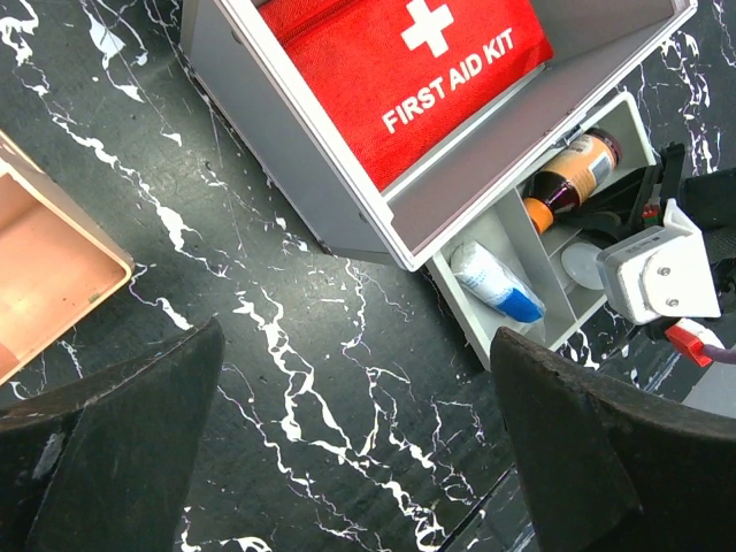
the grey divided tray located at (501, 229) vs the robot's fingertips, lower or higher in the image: higher
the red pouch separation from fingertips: 20.9 centimeters
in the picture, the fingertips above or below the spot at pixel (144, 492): above
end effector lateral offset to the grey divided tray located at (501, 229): 11.9 centimeters right
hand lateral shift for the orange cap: 14.7 centimeters right
